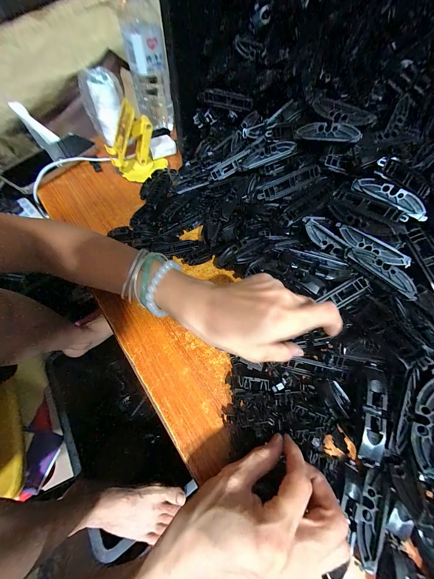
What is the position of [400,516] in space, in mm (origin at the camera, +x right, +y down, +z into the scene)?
(148, 184, 175)

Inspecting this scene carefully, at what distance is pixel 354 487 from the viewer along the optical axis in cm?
18.3

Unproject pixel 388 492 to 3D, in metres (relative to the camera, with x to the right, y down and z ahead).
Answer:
(0.146, 0.172, 0.184)

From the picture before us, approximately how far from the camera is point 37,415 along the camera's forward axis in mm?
467

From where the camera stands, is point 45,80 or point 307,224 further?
point 45,80

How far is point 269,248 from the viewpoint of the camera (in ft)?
0.88

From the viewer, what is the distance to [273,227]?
0.28 metres

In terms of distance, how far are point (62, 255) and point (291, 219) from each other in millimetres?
243

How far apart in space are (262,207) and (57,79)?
76.3 centimetres

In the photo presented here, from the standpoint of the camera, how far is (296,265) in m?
0.24

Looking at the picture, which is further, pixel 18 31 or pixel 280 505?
pixel 18 31

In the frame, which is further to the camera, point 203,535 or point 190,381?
point 190,381

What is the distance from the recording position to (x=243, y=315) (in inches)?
6.79

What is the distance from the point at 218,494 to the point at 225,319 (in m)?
0.12

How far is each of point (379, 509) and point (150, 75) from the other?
2.294 feet

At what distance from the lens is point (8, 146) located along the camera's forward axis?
0.85 m

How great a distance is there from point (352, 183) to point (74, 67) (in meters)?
0.81

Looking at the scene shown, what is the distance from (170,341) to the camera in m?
0.26

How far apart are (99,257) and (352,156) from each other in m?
0.30

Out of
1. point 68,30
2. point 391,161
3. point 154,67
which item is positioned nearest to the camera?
point 391,161

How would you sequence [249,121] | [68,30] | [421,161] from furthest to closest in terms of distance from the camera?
[68,30] > [249,121] > [421,161]

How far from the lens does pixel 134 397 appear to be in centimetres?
67.9

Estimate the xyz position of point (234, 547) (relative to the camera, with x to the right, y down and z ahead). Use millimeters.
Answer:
(10, 154, 129)
